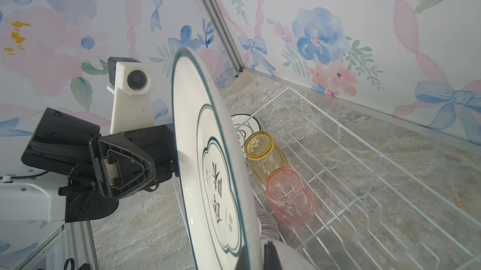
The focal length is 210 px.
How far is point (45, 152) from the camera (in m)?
0.246
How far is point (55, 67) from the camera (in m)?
0.512
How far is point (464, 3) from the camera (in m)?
0.288
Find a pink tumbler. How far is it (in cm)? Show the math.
Location: (286, 187)
Opposite edges: (271, 204), (310, 190)
Size in pixels = sqrt((310 - 271)^2 + (204 - 190)^2) = 41 px
Real size ≈ 7.0 cm
Distance = focal length * real size / size in pixels = 210 * 7.0 / 41 = 35.9 cm
